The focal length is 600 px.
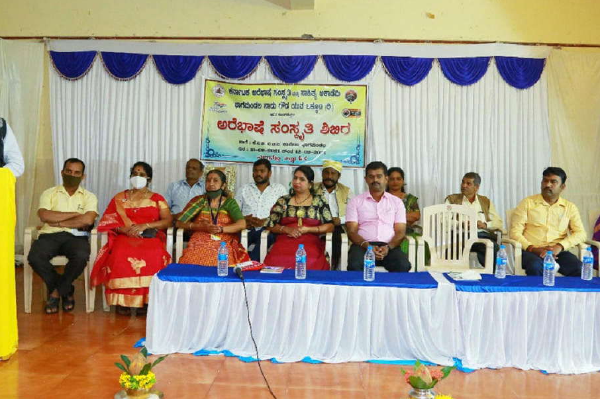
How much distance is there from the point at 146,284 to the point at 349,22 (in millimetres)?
3748

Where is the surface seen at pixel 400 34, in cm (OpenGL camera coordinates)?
(112, 185, -666)

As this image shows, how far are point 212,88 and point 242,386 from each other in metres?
4.18

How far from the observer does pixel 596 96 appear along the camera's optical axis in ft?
21.8

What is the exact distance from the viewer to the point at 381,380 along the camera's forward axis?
3.38 m

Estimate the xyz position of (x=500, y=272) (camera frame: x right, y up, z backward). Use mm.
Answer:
(1300, -476, -3921)

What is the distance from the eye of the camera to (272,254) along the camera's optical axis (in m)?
4.81

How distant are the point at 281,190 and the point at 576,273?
9.22 feet

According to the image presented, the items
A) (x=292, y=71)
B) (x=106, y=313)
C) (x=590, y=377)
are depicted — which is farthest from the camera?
(x=292, y=71)

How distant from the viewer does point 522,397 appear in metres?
3.18

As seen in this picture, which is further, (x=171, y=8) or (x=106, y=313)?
(x=171, y=8)

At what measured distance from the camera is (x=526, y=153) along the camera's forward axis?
664cm

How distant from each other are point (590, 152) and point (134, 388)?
5.72 metres

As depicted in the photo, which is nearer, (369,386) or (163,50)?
(369,386)

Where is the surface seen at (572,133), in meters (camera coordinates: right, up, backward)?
(3.03, 0.73, -6.69)

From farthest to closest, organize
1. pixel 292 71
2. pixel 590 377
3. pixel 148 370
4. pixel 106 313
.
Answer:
pixel 292 71 → pixel 106 313 → pixel 590 377 → pixel 148 370

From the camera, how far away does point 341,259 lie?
4.77 m

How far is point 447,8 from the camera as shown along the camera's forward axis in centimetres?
666

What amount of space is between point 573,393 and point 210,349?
210cm

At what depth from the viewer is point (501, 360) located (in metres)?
3.64

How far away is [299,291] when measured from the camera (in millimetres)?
3656

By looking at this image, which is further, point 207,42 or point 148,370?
point 207,42

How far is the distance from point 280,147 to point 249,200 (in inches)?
38.1
